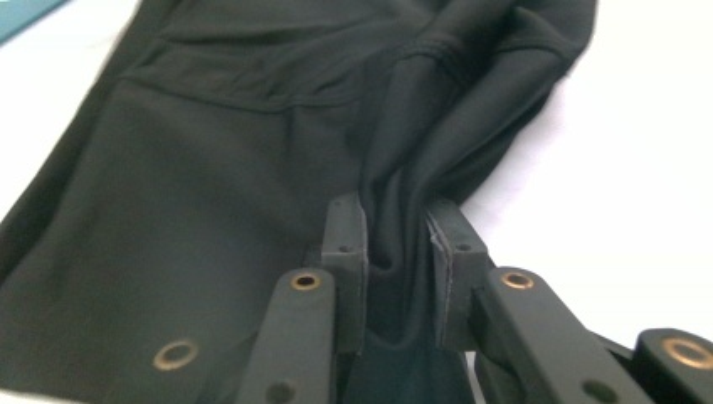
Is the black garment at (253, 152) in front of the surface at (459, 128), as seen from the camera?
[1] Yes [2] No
2
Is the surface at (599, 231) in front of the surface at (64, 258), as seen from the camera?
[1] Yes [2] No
1
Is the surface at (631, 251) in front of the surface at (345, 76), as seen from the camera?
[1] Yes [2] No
1
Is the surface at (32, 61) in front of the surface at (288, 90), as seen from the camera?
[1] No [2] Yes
1
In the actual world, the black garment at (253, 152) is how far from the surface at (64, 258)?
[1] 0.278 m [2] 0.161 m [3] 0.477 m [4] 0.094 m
4
